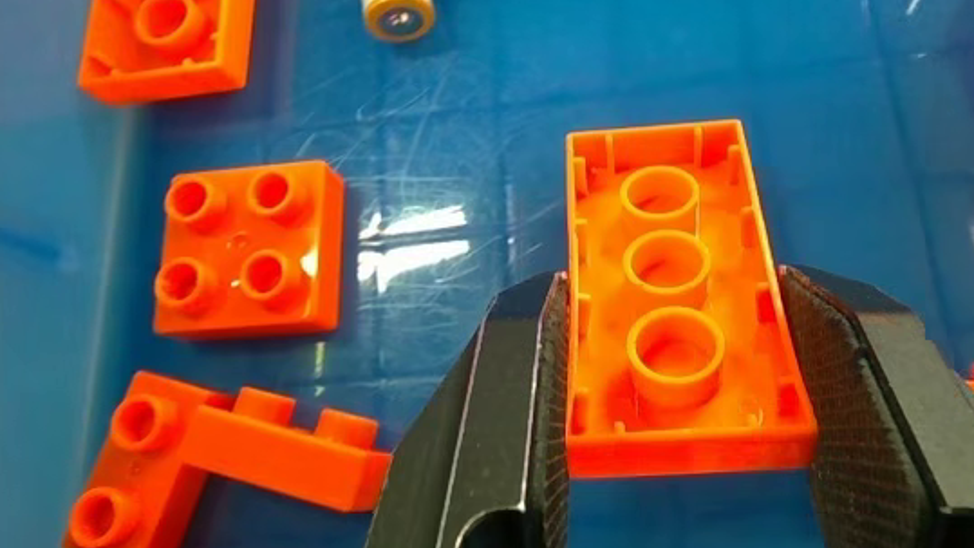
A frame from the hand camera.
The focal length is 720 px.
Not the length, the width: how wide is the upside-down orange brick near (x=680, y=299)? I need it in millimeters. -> about 29 mm
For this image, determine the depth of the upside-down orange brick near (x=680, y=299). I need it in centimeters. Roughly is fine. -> about 10 cm
